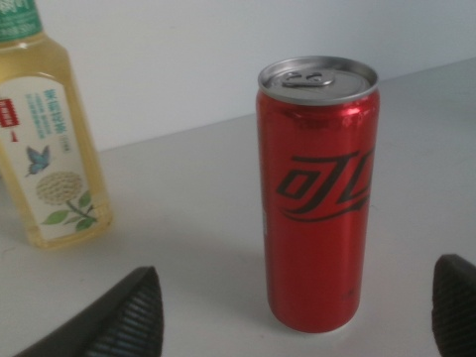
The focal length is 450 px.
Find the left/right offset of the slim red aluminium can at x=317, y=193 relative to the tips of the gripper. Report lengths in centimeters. right by 1.0 centimeters
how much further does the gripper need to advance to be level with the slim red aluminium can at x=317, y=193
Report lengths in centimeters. 8.0 centimeters
